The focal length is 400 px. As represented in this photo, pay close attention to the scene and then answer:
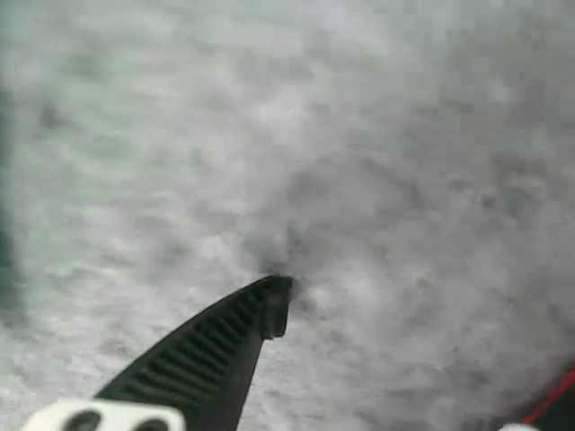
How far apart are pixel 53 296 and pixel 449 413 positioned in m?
0.163

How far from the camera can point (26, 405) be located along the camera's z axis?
0.190 meters

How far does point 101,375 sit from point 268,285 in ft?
0.333

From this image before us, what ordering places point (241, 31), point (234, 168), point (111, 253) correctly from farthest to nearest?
1. point (111, 253)
2. point (234, 168)
3. point (241, 31)

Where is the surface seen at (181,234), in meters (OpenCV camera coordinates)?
(-0.038, 0.006, 0.134)

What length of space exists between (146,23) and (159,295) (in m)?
0.092

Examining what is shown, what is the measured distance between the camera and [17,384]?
0.182m

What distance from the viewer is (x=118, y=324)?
158mm

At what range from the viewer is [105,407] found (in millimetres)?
69

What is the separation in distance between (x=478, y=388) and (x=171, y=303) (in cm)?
12.2

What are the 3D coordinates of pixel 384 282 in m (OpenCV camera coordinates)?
(0.029, 0.022, 0.135)

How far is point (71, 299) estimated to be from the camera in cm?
15.4

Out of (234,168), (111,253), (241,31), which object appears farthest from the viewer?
(111,253)

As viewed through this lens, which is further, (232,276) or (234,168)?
(232,276)

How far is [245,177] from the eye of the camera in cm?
12.1

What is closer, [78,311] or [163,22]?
[163,22]

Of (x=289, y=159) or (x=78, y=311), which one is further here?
(x=78, y=311)

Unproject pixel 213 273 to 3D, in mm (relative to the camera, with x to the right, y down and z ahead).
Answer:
(-29, 20, 142)

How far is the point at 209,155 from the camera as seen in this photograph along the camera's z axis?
118 millimetres

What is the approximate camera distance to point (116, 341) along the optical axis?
16.3cm

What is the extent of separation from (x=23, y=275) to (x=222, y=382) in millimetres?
105

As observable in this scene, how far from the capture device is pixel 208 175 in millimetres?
121

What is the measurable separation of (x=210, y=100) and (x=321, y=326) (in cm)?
8.8
